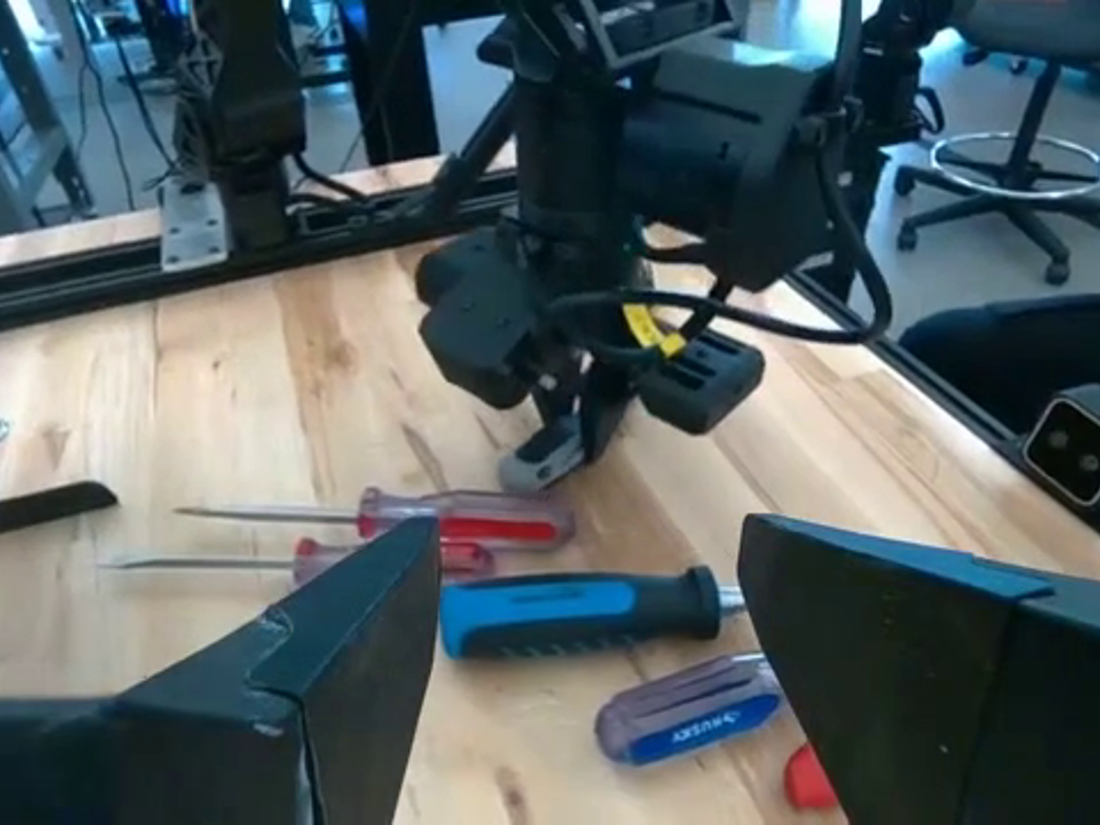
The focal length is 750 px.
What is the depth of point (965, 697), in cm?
6.3
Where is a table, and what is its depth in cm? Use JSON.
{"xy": [257, 393], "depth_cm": 48.9}
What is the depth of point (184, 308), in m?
0.576
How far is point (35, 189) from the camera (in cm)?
200.7
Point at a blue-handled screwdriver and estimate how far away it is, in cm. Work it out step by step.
Position in the image: (578, 613)
Edge pixels: (588, 574), (594, 650)
Size in the image = sqrt((594 - 588)**2 + (650 - 574)**2) = 76 px
Actual size ~ 3.2 cm
Depth = focal length * actual size / size in the image = 750 * 3.2 / 76 = 31.6 cm
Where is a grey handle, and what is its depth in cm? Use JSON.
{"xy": [537, 461], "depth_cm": 39.4}
